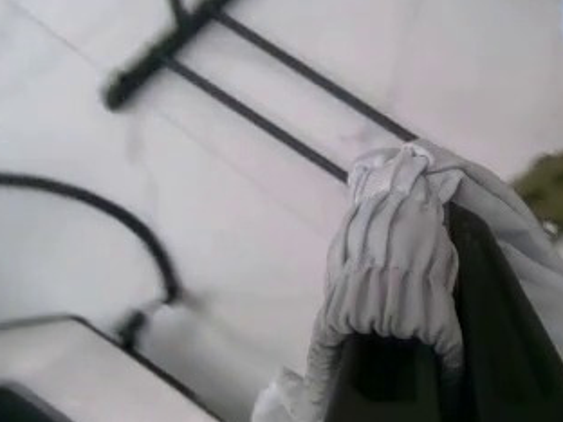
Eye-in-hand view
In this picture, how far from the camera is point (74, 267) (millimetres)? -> 1017 mm
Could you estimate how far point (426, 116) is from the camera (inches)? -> 44.7 in
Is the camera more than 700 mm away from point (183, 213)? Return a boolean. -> true
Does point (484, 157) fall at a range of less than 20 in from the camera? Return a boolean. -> false
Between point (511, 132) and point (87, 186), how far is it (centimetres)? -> 80.1 cm
